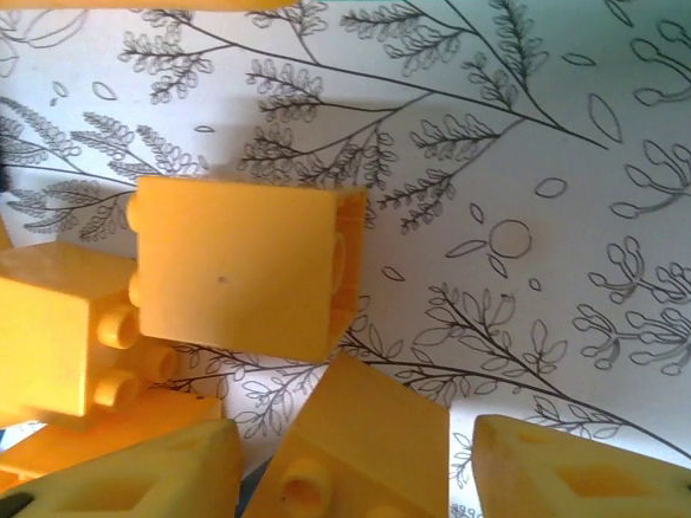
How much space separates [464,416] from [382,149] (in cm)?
6.8

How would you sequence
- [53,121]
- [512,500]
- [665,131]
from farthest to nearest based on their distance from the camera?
[53,121]
[665,131]
[512,500]

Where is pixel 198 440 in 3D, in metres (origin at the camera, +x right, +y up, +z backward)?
(-0.025, -0.031, -0.079)

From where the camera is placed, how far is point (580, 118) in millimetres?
96

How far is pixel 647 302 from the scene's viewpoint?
99 millimetres

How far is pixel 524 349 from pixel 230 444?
68 millimetres

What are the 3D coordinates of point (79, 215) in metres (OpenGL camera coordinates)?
(-0.073, 0.012, -0.127)

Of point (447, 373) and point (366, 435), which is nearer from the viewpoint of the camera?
point (366, 435)

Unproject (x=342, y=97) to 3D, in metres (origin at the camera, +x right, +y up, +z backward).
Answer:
(-0.001, 0.037, -0.106)

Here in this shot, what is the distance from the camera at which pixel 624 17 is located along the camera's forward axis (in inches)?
3.57

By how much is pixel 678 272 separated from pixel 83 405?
0.428 ft

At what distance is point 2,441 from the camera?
0.486 feet

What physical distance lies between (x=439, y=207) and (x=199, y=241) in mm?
53

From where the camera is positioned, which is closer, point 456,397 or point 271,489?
point 271,489

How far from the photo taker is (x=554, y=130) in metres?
0.10

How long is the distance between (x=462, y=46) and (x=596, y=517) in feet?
0.29

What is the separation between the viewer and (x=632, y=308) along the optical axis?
0.328 ft

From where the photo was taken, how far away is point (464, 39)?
0.10 m

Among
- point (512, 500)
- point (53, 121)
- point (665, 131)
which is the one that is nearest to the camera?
point (512, 500)

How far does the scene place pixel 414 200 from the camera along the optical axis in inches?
4.19

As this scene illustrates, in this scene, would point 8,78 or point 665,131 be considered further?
point 8,78

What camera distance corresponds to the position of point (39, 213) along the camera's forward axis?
130 mm

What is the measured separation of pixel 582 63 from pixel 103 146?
0.12m
